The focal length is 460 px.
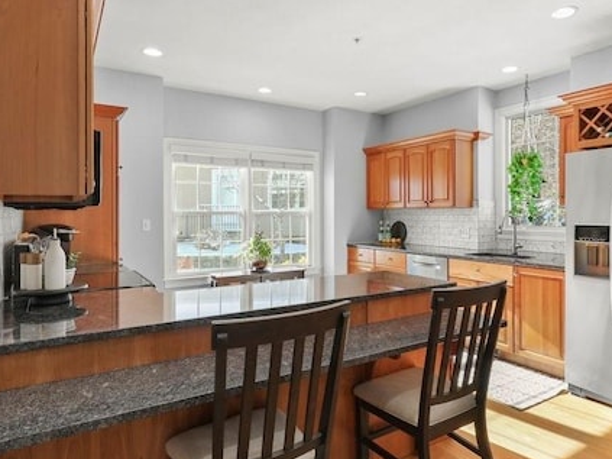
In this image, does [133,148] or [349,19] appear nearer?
[349,19]

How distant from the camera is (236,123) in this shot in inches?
218

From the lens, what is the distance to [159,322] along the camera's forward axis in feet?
5.96

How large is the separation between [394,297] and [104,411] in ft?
4.67

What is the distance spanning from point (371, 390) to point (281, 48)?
2.84 metres

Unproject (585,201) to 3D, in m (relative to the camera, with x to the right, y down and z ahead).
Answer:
(1.98, -0.19, 3.10)

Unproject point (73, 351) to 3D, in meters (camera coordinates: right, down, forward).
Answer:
(-0.78, 0.41, 1.69)

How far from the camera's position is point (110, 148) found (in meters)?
3.96

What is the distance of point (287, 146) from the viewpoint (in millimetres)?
5848

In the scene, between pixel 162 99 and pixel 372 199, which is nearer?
pixel 162 99

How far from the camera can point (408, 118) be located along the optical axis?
580 centimetres

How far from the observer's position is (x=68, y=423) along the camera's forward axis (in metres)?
1.35

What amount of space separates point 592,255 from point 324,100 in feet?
11.5

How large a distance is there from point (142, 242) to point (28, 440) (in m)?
3.67

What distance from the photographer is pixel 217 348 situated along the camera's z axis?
1.32 meters

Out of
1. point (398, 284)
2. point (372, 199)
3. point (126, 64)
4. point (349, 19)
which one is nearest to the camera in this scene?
point (398, 284)

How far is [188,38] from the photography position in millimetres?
3661

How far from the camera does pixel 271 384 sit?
55.3 inches

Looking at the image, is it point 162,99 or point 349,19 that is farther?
point 162,99

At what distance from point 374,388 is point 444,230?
3475 mm

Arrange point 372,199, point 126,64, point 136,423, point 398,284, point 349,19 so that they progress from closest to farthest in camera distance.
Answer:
point 136,423 → point 398,284 → point 349,19 → point 126,64 → point 372,199

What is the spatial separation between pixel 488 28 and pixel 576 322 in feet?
7.35

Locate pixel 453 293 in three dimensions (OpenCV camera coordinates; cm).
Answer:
(57, 24, 175)
